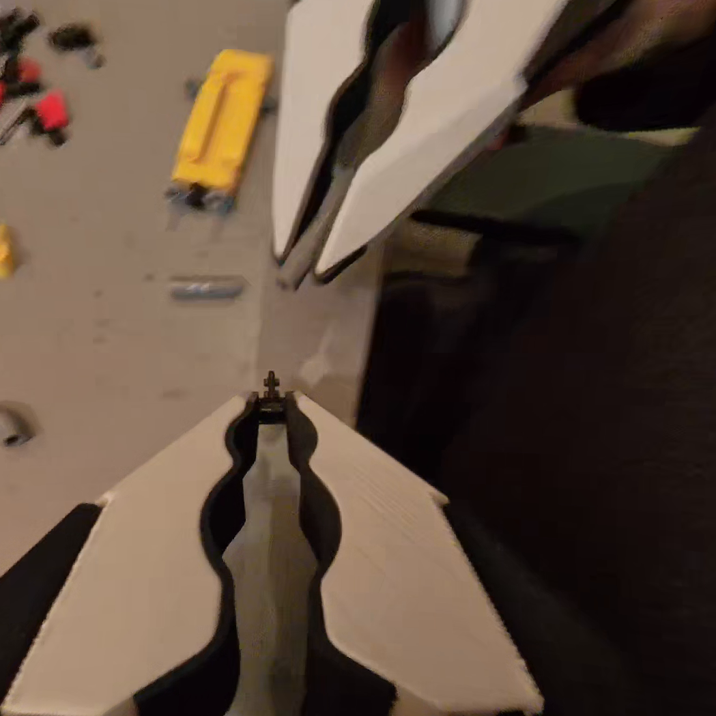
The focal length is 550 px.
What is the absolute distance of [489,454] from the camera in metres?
0.206

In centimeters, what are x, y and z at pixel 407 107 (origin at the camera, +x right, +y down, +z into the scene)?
(1.0, -5.9, 15.2)

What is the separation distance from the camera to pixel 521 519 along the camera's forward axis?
7.00 inches

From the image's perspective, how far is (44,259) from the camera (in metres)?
0.192

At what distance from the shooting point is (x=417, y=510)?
94mm

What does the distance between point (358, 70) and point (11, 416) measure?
13.6 centimetres

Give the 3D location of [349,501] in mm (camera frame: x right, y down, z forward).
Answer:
(-2, 26, 94)

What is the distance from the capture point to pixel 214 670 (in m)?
0.062

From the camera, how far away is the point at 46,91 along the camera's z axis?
0.769ft

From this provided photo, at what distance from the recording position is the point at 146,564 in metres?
0.075

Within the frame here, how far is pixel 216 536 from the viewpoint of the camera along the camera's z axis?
0.087 metres

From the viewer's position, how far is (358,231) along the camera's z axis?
0.499ft

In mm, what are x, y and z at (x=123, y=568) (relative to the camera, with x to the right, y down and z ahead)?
(-35, 31, 74)
